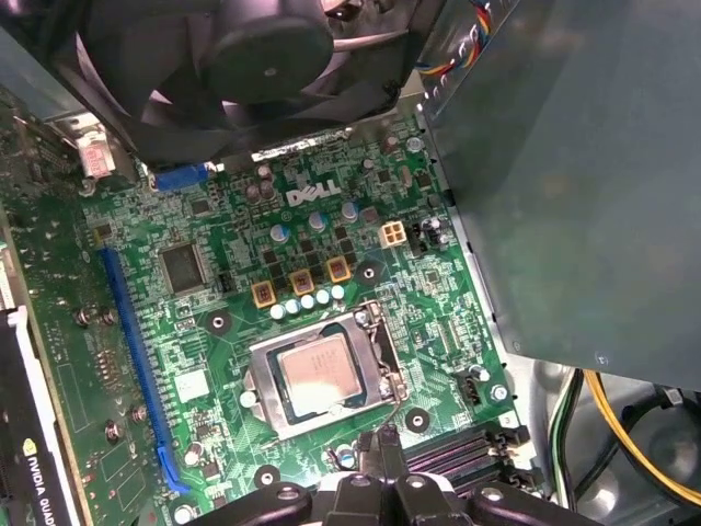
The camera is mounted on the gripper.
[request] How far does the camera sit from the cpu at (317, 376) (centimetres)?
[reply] ~20.0 centimetres
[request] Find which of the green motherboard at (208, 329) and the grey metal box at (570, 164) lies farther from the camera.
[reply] The green motherboard
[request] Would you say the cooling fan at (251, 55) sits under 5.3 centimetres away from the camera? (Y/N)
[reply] N
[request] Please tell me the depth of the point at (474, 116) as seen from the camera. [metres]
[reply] ~0.186 metres
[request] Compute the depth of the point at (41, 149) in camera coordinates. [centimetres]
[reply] ~16.4 centimetres
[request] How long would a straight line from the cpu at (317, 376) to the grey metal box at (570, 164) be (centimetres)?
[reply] ~13.4 centimetres
